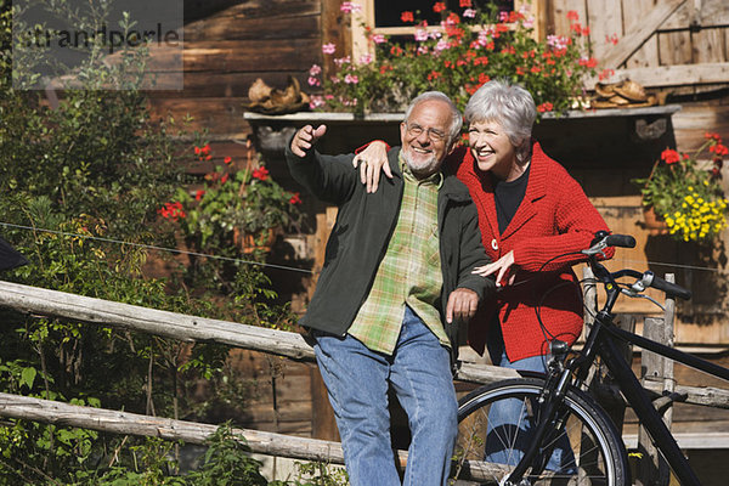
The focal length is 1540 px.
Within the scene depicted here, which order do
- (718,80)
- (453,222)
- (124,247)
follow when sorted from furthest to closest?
(718,80) → (124,247) → (453,222)

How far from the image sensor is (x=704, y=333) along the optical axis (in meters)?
13.0

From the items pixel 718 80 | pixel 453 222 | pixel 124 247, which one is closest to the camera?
pixel 453 222

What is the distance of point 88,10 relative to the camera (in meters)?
13.0

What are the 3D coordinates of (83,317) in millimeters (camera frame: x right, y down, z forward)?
(-1252, 333, 6836)

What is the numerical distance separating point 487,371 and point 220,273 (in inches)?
230

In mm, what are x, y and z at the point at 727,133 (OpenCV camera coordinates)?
(3052, -925, 12922)

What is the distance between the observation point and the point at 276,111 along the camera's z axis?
39.6 feet

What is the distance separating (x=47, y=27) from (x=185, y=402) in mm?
3614

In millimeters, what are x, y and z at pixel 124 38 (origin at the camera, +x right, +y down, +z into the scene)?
(-2001, -1707, 12805)

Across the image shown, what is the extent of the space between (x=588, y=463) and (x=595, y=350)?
766 mm

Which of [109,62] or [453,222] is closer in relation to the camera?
[453,222]

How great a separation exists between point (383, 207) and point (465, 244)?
0.43 metres

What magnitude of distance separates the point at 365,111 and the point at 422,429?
6847mm

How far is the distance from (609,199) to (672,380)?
5.18 m

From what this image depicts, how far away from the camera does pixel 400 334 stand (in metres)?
5.96

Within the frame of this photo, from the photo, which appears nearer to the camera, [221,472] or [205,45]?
[221,472]

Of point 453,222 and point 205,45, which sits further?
point 205,45

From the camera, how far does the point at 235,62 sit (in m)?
13.2

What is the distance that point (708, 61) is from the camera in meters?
12.9

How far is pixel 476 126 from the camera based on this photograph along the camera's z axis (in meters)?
6.54

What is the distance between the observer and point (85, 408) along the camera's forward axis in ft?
23.3

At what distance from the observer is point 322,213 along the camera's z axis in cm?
1312
